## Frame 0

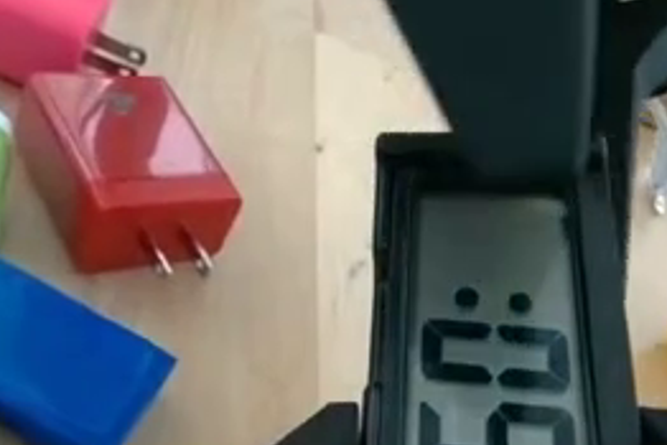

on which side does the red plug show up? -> Left.
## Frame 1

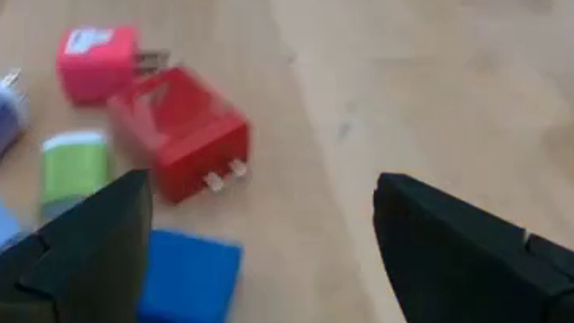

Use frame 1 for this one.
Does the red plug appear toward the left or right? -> Left.
